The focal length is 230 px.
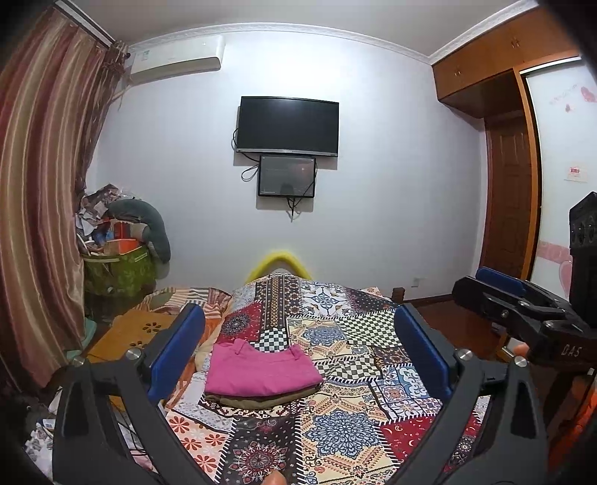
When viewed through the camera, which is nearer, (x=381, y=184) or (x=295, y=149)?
(x=295, y=149)

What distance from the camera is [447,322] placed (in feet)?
5.404

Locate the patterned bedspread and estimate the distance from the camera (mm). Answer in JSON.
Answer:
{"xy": [347, 422], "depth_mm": 316}

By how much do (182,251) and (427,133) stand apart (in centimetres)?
232.9

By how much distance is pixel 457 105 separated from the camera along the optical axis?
1607 millimetres

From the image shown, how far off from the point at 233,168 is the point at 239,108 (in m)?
0.461

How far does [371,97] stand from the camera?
1.575 meters

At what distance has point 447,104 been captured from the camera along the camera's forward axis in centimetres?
164.5

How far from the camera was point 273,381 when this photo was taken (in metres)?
0.422

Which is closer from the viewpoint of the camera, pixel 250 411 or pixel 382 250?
pixel 250 411

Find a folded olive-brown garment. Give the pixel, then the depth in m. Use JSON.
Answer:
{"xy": [261, 399], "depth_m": 0.399}

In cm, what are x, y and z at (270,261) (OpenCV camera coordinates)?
(-21.6, 15.8, 169.0)

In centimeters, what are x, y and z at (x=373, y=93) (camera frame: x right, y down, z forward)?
(62.0, -123.7, 156.9)

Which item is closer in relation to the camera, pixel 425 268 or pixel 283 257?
pixel 283 257

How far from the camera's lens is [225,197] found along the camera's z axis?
5.237ft

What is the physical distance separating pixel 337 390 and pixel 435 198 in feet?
6.365

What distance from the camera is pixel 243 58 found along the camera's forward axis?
1386 millimetres

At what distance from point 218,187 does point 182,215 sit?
0.354 m

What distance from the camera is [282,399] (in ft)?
1.316
